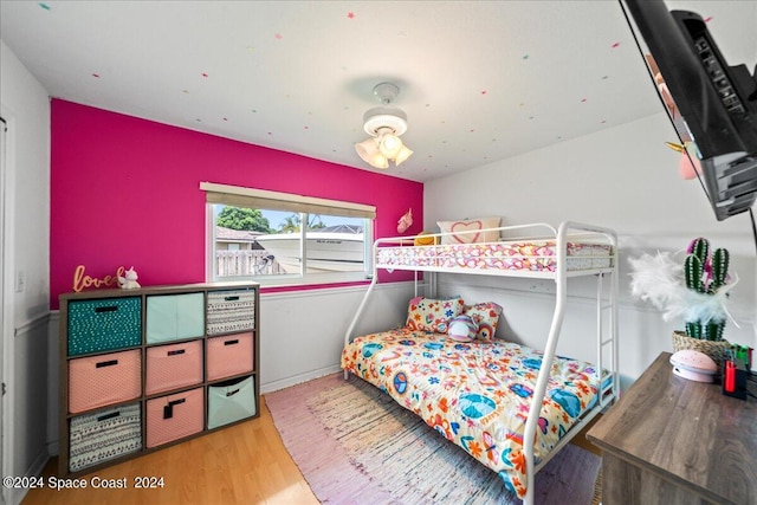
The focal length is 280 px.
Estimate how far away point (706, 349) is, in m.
1.371
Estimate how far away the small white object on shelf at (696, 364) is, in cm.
126.1
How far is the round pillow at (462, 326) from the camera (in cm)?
270.1
